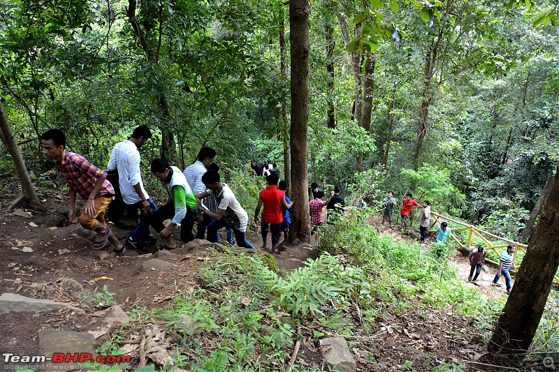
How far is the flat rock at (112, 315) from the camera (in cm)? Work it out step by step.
Opposite edges: (91, 314), (128, 318)
Real size: about 31.7 cm
Apparent size = sqrt((128 - 91)^2 + (318 - 314)^2) = 37 px
Focal length: about 330 px
Depth = focal length * real size / apparent size = 330 * 31.7 / 37 = 282.7 cm
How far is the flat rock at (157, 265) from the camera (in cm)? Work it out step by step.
Opposite edges: (141, 264), (171, 266)
Real size: about 35.9 cm
Apparent size = sqrt((171 - 141)^2 + (266 - 264)^2) = 30 px
Depth = focal length * real size / apparent size = 330 * 35.9 / 30 = 394.9 cm
